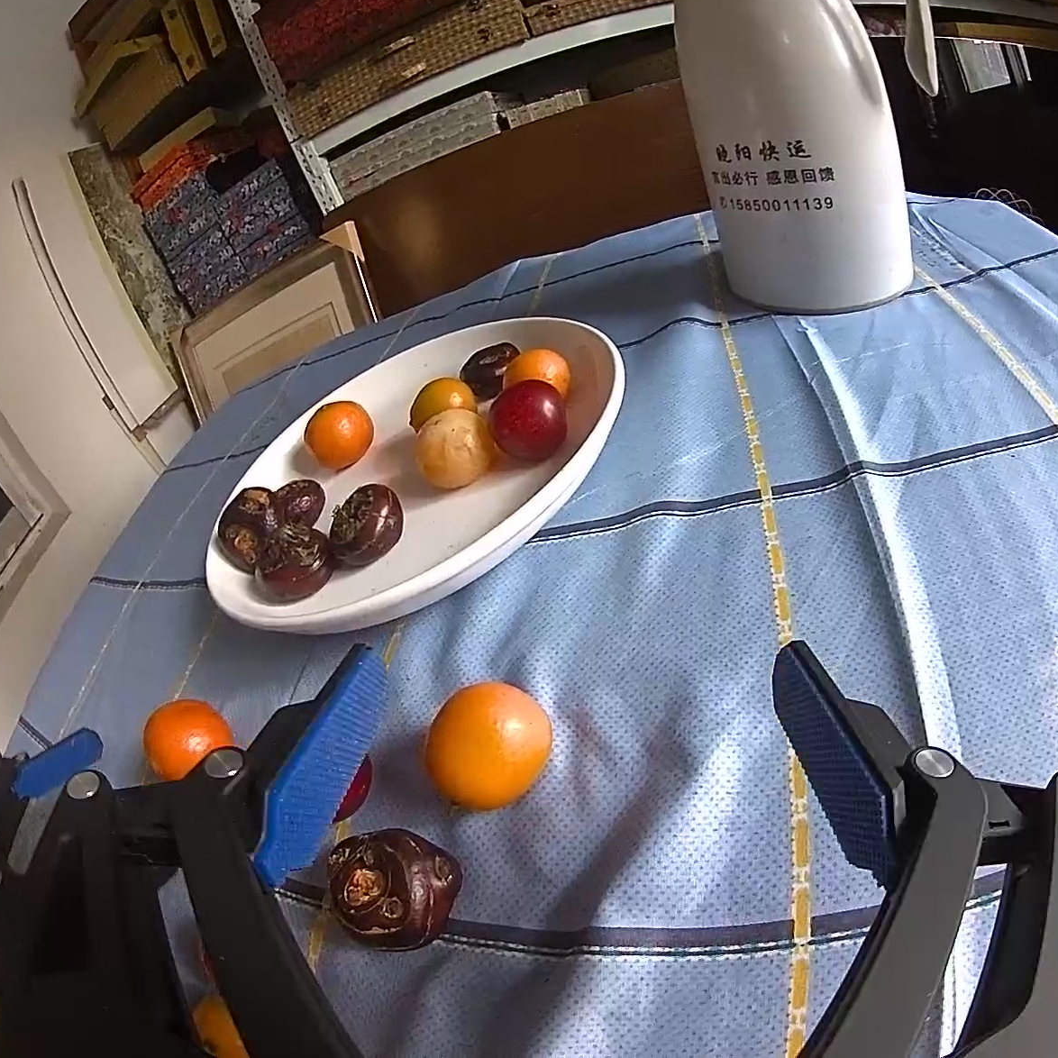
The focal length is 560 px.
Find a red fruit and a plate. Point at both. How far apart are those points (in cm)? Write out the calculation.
Red fruit: at (525, 417), depth ≈ 25.4 cm
Plate: at (460, 555), depth ≈ 19.2 cm
Difference in the image plane ≈ 6.0 cm
Depth difference = 25.4 - 19.2 = 6.2 cm
Straight-line distance = √(difference in the image plane² + depth difference²) = √(6.0² + 6.2²) = 8.6 cm
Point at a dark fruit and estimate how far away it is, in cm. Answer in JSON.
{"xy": [396, 885], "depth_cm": 12.4}
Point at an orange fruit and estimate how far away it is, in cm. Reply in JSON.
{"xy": [490, 738], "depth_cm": 14.6}
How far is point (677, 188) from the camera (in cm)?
96.3
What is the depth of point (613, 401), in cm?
23.9
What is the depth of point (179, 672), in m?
0.25
